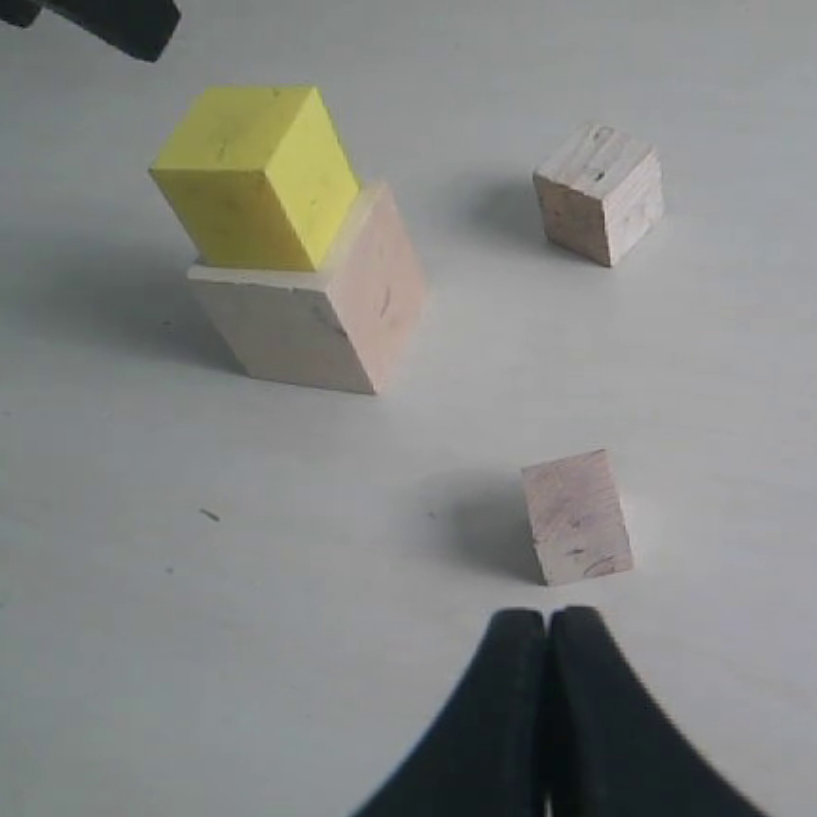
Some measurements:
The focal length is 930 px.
(1) Does nudging the small cube near [599, 184] on its left side, as the camera sees it, move it farther or closer, relative to the large pale wooden cube near [330, 326]?
Solution: Farther
(2) Does the yellow cube near [254, 175] sit sideways between the small cube near [599, 184] and the image's right edge?
Solution: No
(3) What sign is the yellow cube near [254, 175]'s horizontal offset from centre if rightward counts as positive, positive or negative?
Solution: Negative
